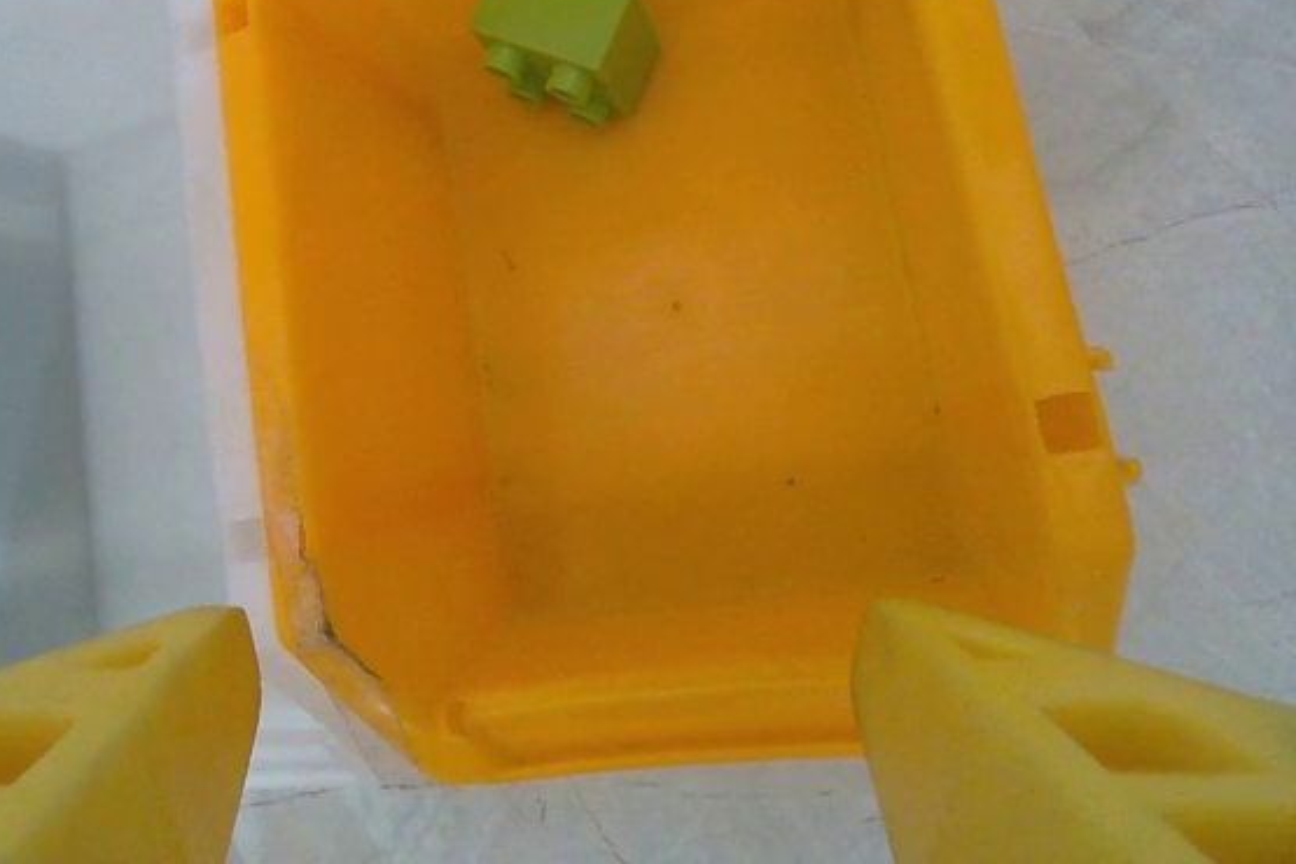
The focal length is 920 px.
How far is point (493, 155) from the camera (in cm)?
22.2
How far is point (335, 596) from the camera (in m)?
0.145
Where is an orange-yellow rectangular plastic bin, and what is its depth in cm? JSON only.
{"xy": [690, 421], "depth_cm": 20.3}
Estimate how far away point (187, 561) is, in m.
0.242
